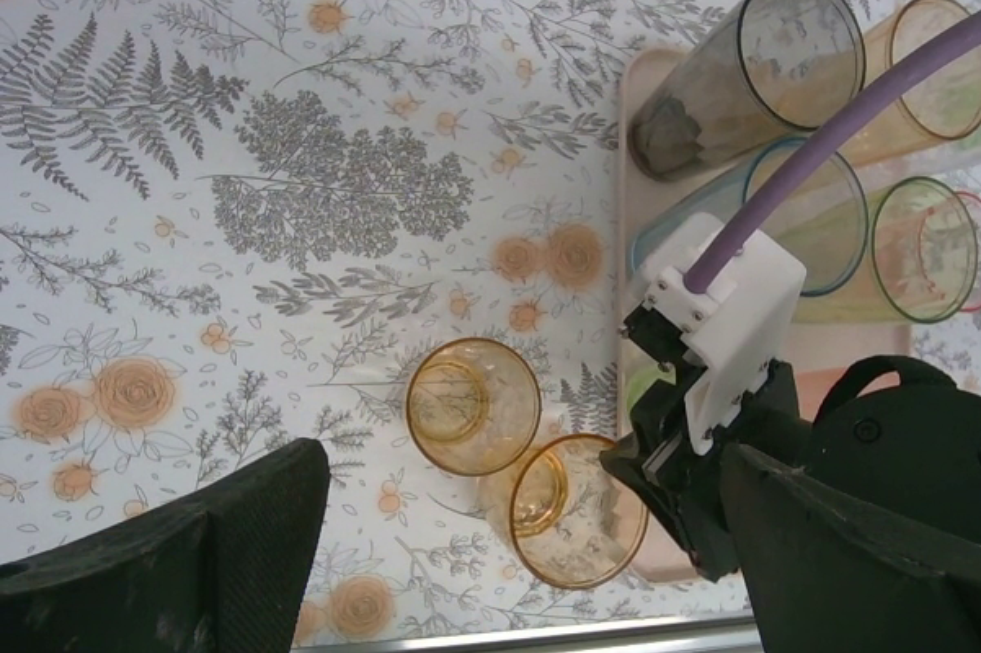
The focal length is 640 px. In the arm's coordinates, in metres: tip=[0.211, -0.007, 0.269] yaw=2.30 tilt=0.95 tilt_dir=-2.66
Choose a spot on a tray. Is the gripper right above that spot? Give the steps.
Tray: at (821, 351)
Spot straight below the gripper: (387, 419)
Error right in the picture ≈ 0.341 m
Error up in the picture ≈ 0.052 m
Picture right, in the arm's axes = (cos(yaw), sin(yaw)) = (cos(2.30), sin(2.30)) = (-0.666, 0.746)
Picture up, in the arm's axes = (-sin(yaw), cos(yaw)) = (-0.746, -0.666)
Move = error right × picture right + error up × picture up = 0.341 × (-0.666, 0.746) + 0.052 × (-0.746, -0.666) = (-0.266, 0.220) m
New position = tip + move = (0.211, -0.007) + (-0.266, 0.220) = (-0.055, 0.213) m
Length of the move = √((-0.266)² + 0.220²) = 0.345 m
Lined up (within 0.02 m)? 0.345 ≥ 0.02, so no
